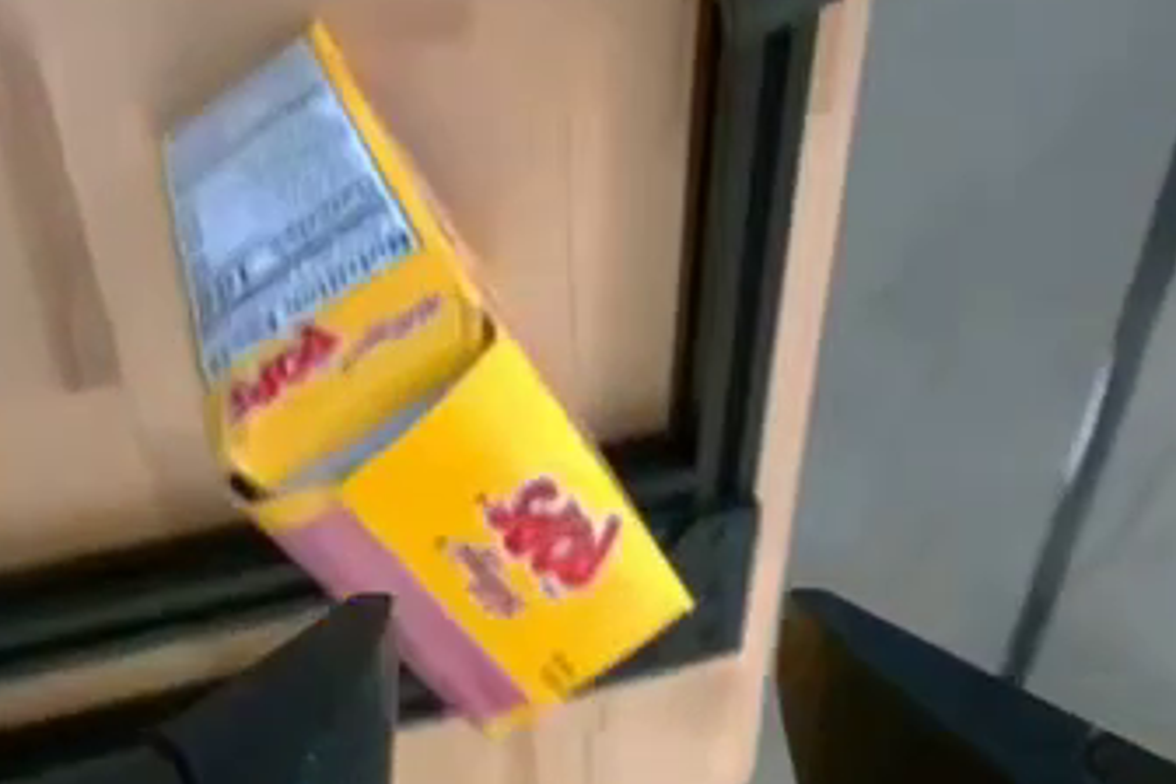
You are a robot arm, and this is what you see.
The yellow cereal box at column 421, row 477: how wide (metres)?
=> ~0.038 metres
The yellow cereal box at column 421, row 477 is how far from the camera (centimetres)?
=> ~14.2 centimetres
